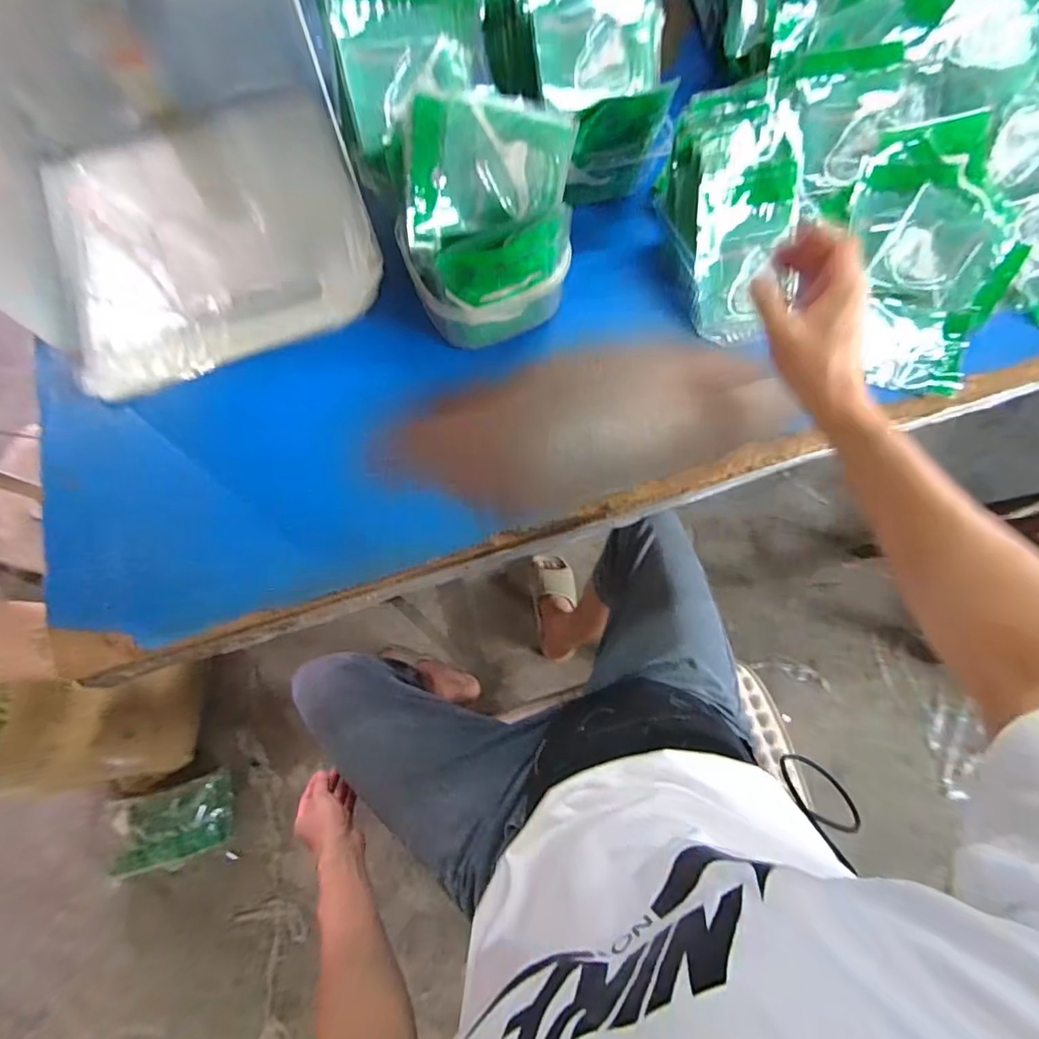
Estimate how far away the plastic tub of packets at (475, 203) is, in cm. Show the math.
Edges: (482, 87), (482, 347)
Real size ≈ 24.4 cm
Apparent size = 347 - 87 = 260 px
Focal length ≈ 490 px
Distance = focal length × real size / apparent size = 490 × 24.4 / 260 = 46.0 cm
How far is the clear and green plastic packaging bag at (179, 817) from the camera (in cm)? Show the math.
Edges: (111, 874), (229, 772)
Real size ≈ 34.6 cm
Apparent size = √((229 - 111)² + (874 - 772)²) = 156 px
Distance = focal length × real size / apparent size = 490 × 34.6 / 156 = 108.7 cm
